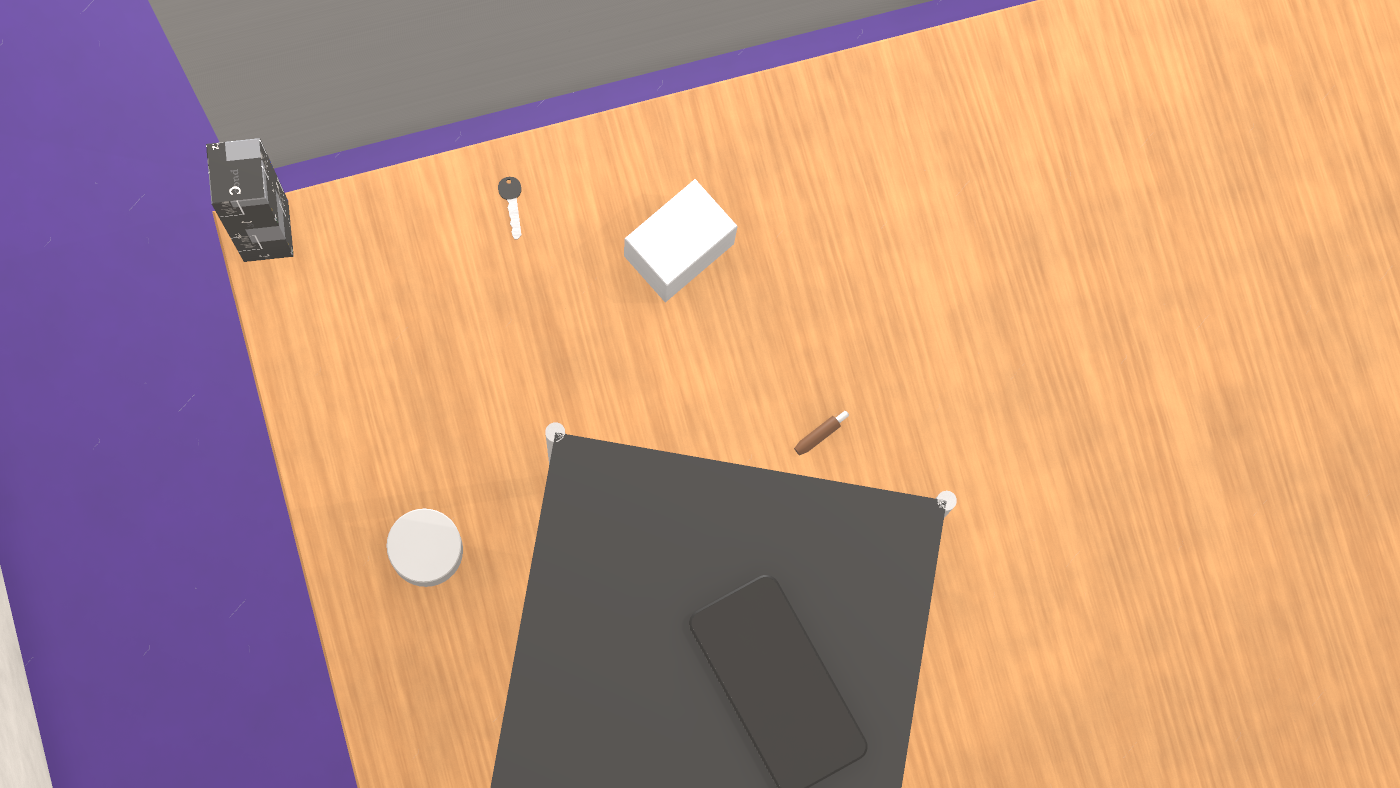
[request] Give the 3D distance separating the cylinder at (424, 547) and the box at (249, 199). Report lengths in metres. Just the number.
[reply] 0.31
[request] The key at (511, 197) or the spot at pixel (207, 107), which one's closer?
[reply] key at (511, 197)
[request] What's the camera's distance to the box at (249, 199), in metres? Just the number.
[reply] 2.11
